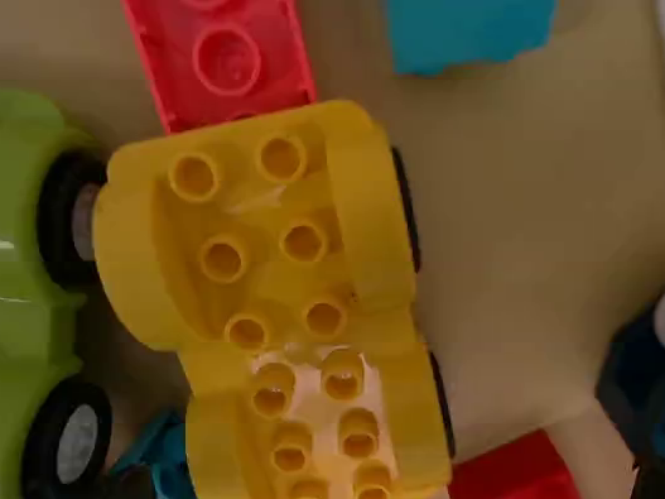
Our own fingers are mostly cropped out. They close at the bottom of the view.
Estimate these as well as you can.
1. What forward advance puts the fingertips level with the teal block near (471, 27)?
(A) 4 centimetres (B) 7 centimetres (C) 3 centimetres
A
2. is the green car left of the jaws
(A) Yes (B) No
A
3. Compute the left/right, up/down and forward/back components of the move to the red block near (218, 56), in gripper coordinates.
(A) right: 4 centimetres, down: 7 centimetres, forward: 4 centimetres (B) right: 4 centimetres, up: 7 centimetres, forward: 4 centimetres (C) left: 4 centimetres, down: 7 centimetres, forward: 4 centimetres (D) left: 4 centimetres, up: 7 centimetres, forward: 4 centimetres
D
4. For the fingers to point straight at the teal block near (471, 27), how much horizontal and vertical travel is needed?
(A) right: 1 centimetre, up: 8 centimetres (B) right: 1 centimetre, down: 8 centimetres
A
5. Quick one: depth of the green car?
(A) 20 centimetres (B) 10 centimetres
B
